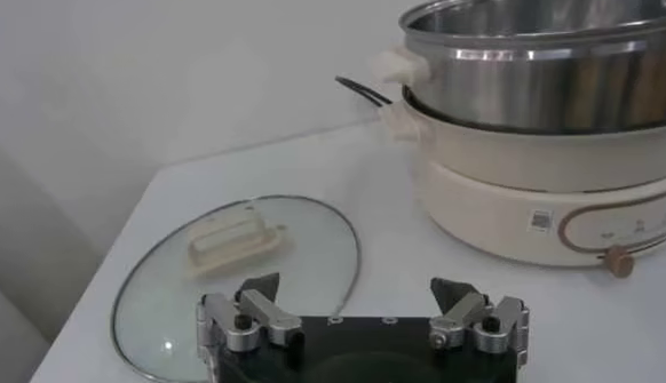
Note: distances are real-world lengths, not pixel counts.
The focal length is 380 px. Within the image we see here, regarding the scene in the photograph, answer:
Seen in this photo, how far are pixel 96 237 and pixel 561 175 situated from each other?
0.827m

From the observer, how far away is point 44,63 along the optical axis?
0.597 metres

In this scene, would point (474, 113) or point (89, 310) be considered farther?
point (89, 310)

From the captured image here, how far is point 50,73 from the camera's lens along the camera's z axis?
60.4cm

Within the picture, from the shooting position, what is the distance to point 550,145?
0.286 metres

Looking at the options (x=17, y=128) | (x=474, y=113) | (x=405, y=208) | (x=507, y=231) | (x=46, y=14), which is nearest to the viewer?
(x=474, y=113)

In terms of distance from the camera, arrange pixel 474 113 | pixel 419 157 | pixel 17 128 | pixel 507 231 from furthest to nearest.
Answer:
pixel 17 128
pixel 419 157
pixel 507 231
pixel 474 113

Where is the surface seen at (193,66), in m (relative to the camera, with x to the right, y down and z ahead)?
(-0.232, -0.208, 0.628)

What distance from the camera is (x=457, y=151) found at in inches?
13.39

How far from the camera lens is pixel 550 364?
0.927 ft

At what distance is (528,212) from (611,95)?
11.2 centimetres

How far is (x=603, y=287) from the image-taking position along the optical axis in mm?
329

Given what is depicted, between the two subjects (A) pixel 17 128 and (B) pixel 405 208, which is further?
(A) pixel 17 128

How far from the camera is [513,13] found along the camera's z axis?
0.466 meters

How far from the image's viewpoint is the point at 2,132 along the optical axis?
0.640 m

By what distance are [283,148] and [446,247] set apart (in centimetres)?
37.9

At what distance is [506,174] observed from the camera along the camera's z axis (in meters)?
0.320

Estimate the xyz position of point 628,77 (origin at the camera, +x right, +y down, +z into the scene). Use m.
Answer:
(0.197, -0.076, 0.247)

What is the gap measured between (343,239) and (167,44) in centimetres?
43.7

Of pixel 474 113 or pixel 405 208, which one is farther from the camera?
pixel 405 208

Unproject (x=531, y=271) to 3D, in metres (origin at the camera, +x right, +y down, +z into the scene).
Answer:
(0.192, 0.077, 0.359)

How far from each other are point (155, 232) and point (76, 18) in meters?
0.354

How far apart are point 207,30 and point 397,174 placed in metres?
0.379
